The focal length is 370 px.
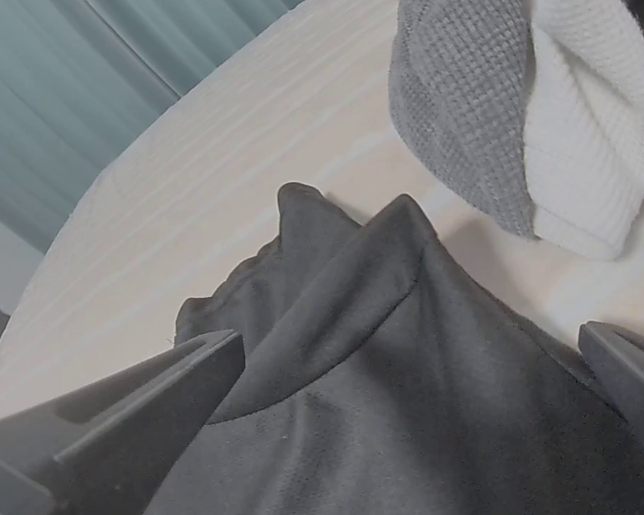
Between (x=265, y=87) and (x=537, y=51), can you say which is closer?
(x=537, y=51)

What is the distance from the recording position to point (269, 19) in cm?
111.9

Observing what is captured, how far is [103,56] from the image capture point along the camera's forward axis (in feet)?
3.97

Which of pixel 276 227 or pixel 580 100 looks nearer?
pixel 580 100

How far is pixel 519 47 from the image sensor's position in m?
0.09

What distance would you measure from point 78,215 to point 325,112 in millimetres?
1074

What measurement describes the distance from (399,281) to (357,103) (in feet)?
0.60

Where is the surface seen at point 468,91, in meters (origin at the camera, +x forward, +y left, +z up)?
(0.097, -0.044, 0.049)

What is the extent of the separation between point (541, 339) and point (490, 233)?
0.160 feet

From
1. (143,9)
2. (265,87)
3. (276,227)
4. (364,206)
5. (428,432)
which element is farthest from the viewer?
(143,9)

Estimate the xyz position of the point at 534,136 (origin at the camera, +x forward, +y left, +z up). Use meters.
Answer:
(0.092, -0.063, 0.034)

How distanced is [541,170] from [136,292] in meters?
0.36

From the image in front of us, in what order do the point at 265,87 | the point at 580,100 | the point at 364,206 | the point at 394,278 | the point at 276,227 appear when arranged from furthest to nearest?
the point at 265,87 → the point at 276,227 → the point at 364,206 → the point at 394,278 → the point at 580,100

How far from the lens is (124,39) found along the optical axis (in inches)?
45.92

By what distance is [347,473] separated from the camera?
114mm

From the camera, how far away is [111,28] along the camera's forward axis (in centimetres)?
113.1

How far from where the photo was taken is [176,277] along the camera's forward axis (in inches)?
12.23

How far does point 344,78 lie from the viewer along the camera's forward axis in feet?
1.04

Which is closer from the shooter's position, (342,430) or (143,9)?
(342,430)

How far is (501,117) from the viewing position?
9.5cm

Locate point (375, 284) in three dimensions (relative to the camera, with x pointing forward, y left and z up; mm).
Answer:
(142, -20, -11)

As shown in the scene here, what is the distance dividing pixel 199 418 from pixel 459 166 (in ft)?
0.37

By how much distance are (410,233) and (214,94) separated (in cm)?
72.4
